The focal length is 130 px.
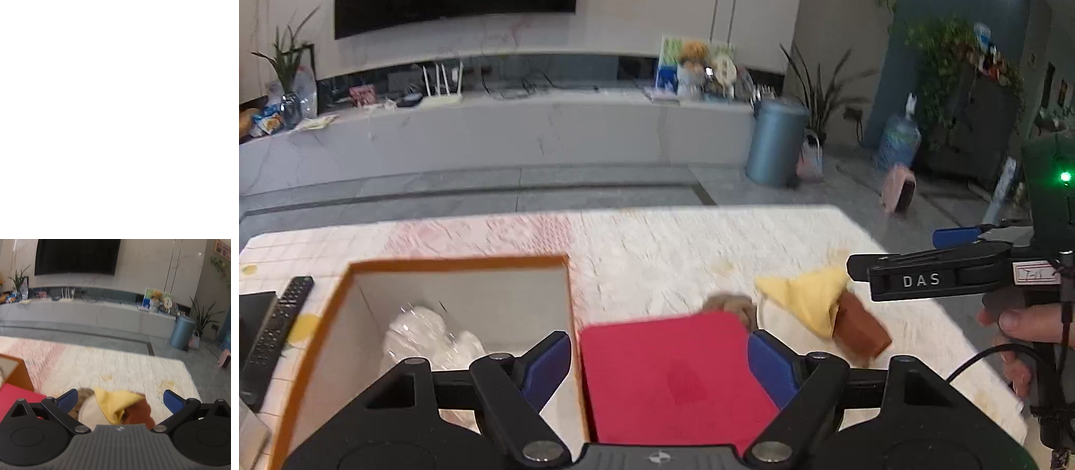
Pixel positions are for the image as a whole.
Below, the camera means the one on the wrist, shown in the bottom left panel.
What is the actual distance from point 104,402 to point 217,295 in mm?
2217

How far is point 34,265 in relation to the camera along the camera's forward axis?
1.389 metres

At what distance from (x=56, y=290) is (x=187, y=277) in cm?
185.5

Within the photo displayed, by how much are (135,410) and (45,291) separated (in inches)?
81.99

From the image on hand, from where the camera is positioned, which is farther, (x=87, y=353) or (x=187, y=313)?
(x=187, y=313)

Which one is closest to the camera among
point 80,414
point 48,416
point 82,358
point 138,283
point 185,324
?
point 48,416

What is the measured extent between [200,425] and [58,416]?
3.03 inches

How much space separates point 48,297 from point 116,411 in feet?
6.435

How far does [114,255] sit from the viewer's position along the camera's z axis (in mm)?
1277

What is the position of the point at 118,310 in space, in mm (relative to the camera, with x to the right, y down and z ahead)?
(36, -523, 1543)

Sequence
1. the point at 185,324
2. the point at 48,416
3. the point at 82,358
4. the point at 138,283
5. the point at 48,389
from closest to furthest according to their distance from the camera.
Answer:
the point at 48,416 < the point at 48,389 < the point at 82,358 < the point at 185,324 < the point at 138,283

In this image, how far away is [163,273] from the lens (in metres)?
1.428

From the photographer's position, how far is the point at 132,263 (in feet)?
4.567

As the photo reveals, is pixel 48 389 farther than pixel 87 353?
No

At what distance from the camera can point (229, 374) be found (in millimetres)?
1199

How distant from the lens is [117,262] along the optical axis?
1.403m

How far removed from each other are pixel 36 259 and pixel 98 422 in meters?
2.112

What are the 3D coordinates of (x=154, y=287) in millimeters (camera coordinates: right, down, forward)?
(510, -896, 1553)

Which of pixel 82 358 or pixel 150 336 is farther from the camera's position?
pixel 150 336

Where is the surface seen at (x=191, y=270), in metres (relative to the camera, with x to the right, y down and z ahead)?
(1.022, -1.163, 1.333)

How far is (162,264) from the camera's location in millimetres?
1353

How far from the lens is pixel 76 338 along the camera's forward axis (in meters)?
1.406

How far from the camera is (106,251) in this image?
125.3cm
